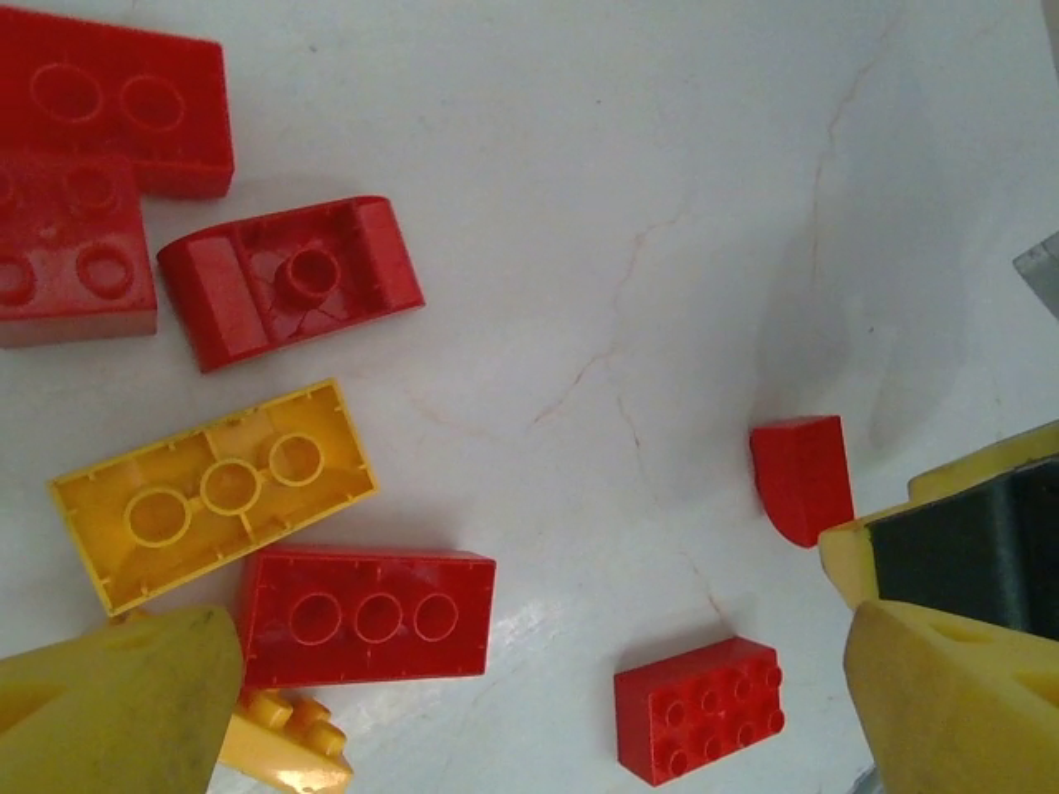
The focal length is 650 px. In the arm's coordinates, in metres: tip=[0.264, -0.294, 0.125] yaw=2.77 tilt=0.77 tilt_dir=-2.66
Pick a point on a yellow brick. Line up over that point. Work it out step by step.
Yellow brick: pixel (159, 513)
Spot straight below the gripper: (362, 564)
Offset right in the image ~ -0.046 m
Offset up in the image ~ 0.015 m
Image right, in the arm's axes = (cos(yaw), sin(yaw)) = (cos(2.77), sin(2.77)) = (-0.932, 0.363)
Image up, in the arm's axes = (-sin(yaw), cos(yaw)) = (-0.363, -0.932)
Move = offset right * image right + offset up * image up = -0.046 * (-0.932, 0.363) + 0.015 * (-0.363, -0.932) = (0.037, -0.031) m
New position = tip + move = (0.264, -0.294) + (0.037, -0.031) = (0.301, -0.325) m
Distance to move = sqrt(0.037**2 + (-0.031)**2) = 0.048 m
Already lined up (within 0.02 m)? 0.048 >= 0.02, so no
